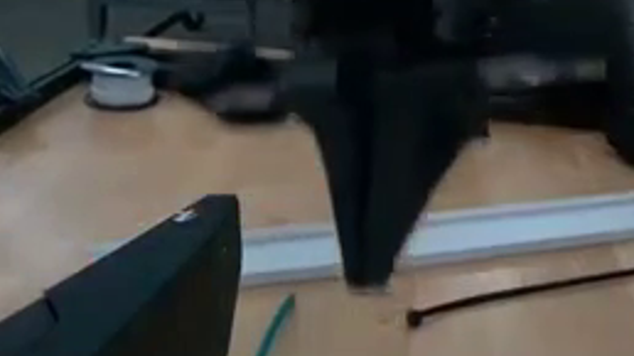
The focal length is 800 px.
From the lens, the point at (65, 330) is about 71 millimeters away.
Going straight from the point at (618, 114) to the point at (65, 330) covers 713 millimeters.
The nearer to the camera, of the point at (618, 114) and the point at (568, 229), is the point at (568, 229).
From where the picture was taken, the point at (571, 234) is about 532 millimeters away.
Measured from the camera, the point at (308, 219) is 542 millimeters away.
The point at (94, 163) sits 612 millimeters from the camera.
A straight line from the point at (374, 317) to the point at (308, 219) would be 120 millimeters long.
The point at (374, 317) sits 439 millimeters from the camera.
